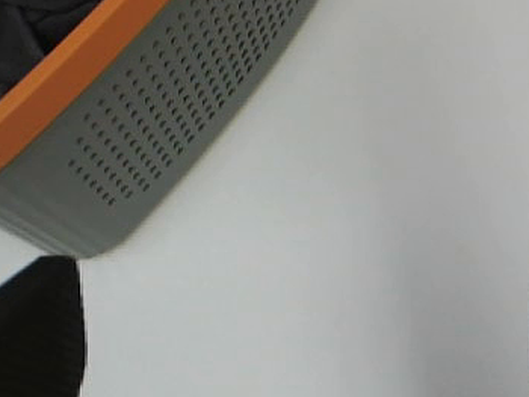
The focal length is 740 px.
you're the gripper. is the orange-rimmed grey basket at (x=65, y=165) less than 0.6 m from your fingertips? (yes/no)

Yes.

